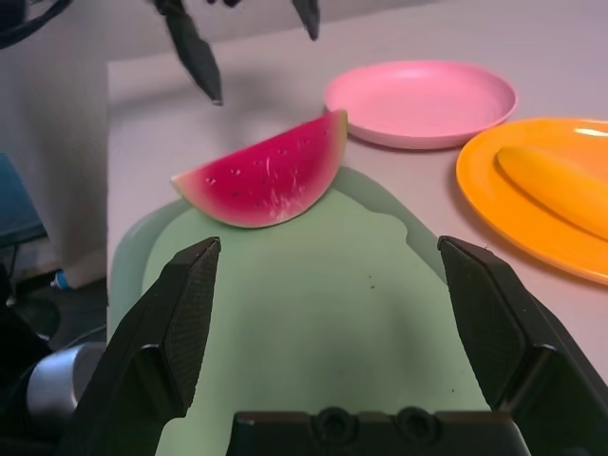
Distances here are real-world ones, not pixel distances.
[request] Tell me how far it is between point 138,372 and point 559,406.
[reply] 8.7 cm
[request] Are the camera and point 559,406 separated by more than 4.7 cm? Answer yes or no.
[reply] Yes
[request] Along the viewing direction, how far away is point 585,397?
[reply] 7.0 cm
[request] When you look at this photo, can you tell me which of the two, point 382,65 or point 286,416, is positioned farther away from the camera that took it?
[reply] Point 382,65
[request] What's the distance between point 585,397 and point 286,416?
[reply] 5.6 cm
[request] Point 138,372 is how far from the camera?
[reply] 7.7 cm
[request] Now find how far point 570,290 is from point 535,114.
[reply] 22.5 cm
